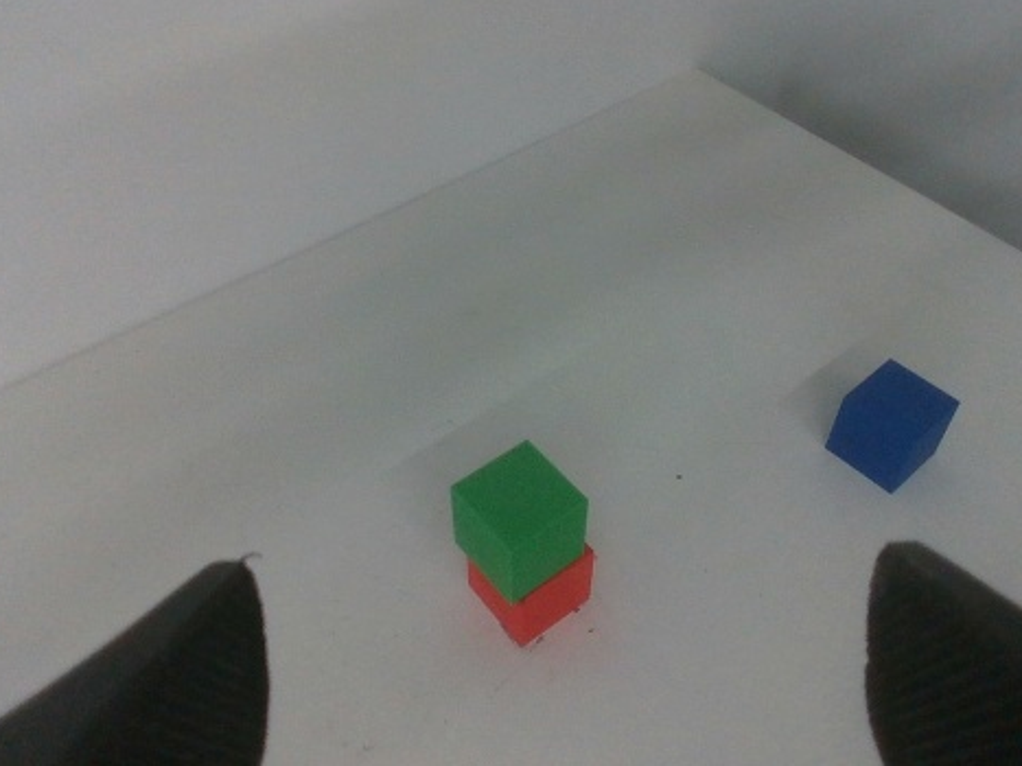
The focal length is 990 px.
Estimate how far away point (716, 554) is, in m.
0.595
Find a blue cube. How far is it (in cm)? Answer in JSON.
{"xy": [893, 412], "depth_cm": 59.3}
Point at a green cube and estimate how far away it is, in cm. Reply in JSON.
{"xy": [519, 506], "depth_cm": 49.2}
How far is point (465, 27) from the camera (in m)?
0.775
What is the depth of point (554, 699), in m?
0.534
